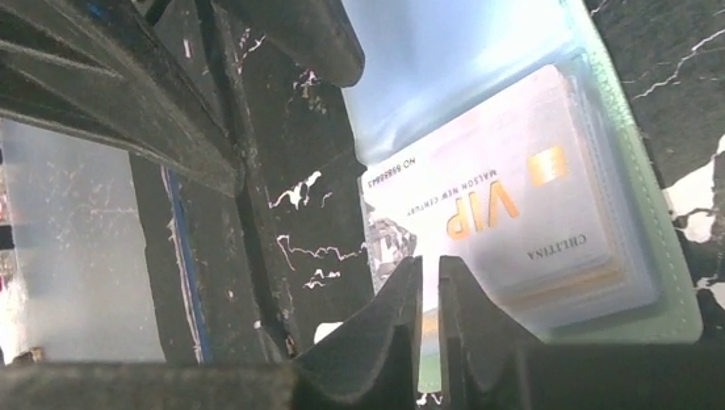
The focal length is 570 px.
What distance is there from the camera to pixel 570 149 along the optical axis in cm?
14.1

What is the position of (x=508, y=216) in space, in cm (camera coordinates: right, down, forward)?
(4.1, 0.3, 15.5)

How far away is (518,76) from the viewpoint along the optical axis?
0.529ft

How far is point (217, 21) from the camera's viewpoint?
322mm

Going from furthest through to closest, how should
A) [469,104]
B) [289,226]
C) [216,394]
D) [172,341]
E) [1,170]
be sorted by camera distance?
[1,170] → [172,341] → [289,226] → [469,104] → [216,394]

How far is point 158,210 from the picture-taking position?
1.264 ft

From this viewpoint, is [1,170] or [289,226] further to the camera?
[1,170]

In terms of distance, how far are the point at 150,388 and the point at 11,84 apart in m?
0.145

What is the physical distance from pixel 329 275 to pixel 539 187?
12.5 centimetres

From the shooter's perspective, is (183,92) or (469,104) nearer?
(183,92)

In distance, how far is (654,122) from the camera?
0.140m

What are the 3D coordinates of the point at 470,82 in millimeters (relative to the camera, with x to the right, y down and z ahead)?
(34, -38, 172)

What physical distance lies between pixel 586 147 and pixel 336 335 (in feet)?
0.276

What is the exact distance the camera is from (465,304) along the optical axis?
0.339ft

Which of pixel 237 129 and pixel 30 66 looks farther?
pixel 237 129

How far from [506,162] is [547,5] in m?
0.046

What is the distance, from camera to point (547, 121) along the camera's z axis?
0.147m

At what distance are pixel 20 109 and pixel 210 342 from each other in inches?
8.53

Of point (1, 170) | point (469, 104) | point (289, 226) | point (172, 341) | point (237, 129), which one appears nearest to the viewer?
point (469, 104)

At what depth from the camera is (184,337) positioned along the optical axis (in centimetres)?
36.3

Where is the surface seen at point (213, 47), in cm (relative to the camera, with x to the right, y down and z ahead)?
(-8.2, -8.7, 32.7)

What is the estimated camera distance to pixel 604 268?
13.4cm

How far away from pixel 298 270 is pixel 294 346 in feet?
0.123
